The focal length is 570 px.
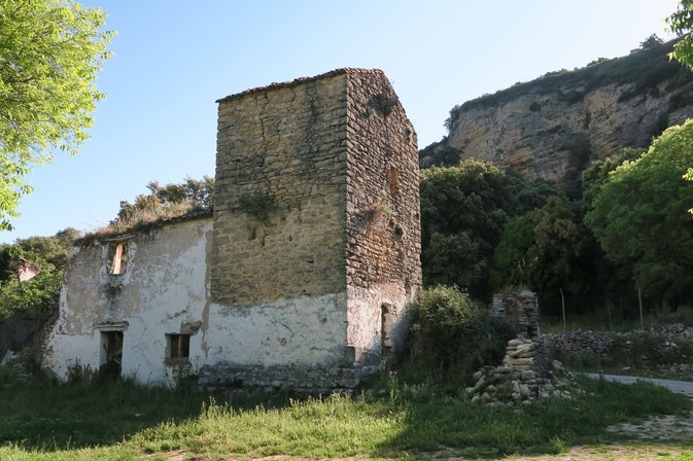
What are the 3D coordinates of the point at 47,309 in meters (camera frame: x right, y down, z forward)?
(-10.54, 2.78, 19.70)

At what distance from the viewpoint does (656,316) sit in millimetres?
23916

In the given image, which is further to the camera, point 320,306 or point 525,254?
point 525,254

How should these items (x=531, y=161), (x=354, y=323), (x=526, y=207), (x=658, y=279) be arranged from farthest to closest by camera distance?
(x=531, y=161)
(x=526, y=207)
(x=658, y=279)
(x=354, y=323)

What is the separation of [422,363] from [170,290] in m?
6.41

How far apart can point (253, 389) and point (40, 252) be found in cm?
2687

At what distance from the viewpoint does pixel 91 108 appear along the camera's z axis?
9815 mm

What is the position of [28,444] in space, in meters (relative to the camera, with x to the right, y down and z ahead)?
(-4.81, 3.23, 8.42)

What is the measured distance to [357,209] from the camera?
12.2 m

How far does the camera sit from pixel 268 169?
1284 centimetres

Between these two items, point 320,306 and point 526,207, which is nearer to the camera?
point 320,306

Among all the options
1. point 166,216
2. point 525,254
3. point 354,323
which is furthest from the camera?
point 525,254

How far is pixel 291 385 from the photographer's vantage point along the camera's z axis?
37.3 ft

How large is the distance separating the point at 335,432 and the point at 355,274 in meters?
4.14

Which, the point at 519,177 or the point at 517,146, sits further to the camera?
the point at 517,146

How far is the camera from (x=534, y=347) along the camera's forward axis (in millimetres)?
11240

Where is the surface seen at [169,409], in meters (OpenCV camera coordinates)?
(-3.41, 3.44, 10.80)

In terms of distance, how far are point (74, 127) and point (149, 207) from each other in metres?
9.98

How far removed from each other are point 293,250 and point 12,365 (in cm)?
1040

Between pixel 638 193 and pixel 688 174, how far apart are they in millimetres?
16973

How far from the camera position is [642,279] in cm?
2394

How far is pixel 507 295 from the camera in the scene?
16.5 metres

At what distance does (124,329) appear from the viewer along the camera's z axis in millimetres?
14446
